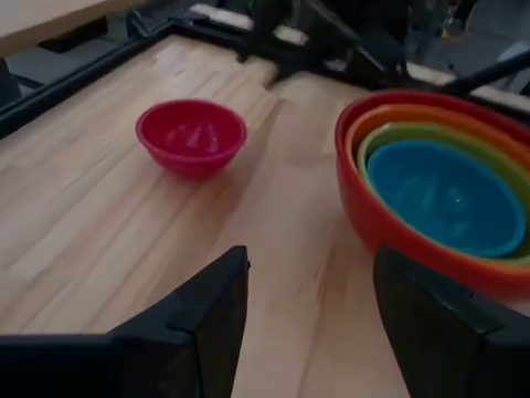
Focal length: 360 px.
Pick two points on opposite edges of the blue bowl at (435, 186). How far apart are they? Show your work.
True size: about 15.7 cm
Edges: (378, 148), (519, 243)
Size in pixels = sqrt((519 - 378)^2 + (243 - 148)^2) = 170 px
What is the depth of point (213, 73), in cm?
59.8
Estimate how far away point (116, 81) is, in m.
0.531
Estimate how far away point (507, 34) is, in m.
3.527
